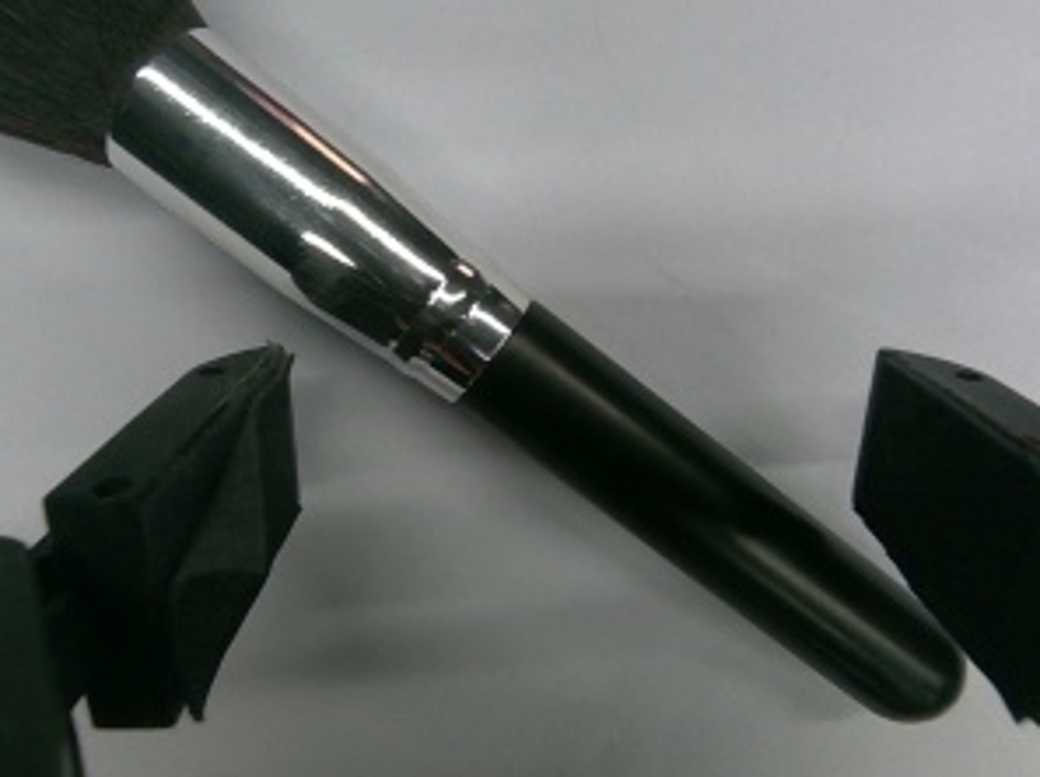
Set the gripper width for the black handle: how wide is it? Roughly is fine. Reply in plain English.
Answer:
In reality, the black handle is 15 millimeters wide.
What depth does the camera see the makeup brush at? Roughly is fine. Reply in plain English.
Answer:
The estimated depth of the makeup brush from the camera is 80 millimeters.
